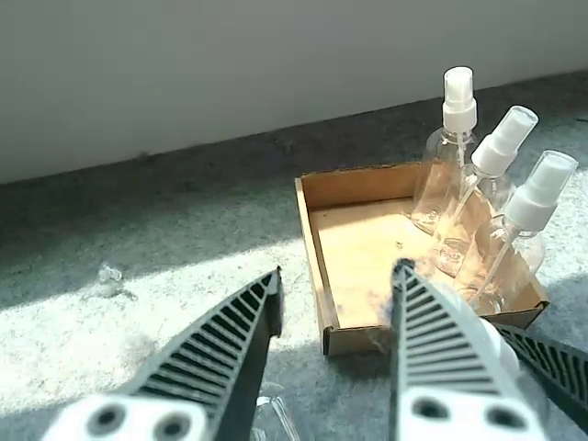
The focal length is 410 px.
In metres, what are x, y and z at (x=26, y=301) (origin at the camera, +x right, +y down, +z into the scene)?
(-0.221, 0.067, 0.343)

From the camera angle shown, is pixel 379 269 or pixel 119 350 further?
pixel 379 269

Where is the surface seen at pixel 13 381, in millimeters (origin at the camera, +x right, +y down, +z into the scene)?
(-202, 116, 298)

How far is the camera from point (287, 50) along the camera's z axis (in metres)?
0.426

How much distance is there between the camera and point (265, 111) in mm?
469

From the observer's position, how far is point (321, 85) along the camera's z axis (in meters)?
0.466

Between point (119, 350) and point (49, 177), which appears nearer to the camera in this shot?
point (119, 350)

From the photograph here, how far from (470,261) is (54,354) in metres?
0.333

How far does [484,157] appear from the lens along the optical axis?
0.879ft

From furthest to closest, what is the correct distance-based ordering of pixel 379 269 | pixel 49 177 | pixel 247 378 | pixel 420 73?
pixel 420 73
pixel 49 177
pixel 379 269
pixel 247 378

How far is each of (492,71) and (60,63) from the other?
484 mm

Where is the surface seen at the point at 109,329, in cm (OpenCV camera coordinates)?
(-14.3, 8.4, 32.3)

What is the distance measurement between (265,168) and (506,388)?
1.247 ft

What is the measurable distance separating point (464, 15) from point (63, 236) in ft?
1.548

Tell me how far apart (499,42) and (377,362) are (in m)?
0.413

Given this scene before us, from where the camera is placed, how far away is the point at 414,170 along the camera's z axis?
0.381 meters

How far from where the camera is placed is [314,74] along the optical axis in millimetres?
454

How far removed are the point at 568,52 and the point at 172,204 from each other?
0.531 m

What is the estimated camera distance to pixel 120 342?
0.315 meters

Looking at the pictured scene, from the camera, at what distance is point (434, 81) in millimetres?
506

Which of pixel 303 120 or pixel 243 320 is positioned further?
pixel 303 120

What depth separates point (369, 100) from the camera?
498mm

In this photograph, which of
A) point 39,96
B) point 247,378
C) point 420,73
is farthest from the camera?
point 420,73
